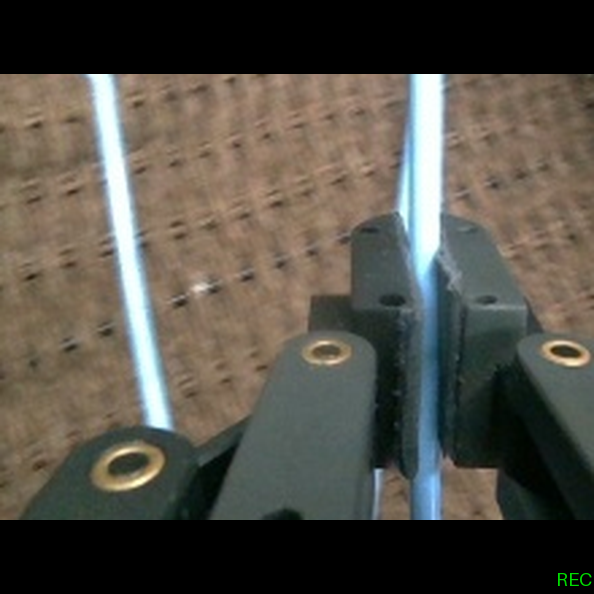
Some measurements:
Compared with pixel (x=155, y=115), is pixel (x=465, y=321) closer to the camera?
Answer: yep
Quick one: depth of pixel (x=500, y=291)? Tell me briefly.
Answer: Roughly 8.5cm from the viewpoint.
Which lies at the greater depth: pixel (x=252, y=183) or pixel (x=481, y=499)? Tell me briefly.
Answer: It would be pixel (x=252, y=183).
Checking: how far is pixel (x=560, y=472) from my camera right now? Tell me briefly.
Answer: Close to 6.4cm.
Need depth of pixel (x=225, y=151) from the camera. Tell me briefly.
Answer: 20.6cm.
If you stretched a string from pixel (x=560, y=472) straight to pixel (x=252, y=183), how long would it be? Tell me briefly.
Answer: It's about 15.6cm.
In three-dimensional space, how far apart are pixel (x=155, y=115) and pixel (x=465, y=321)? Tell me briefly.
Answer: Best guess: 15.9cm.
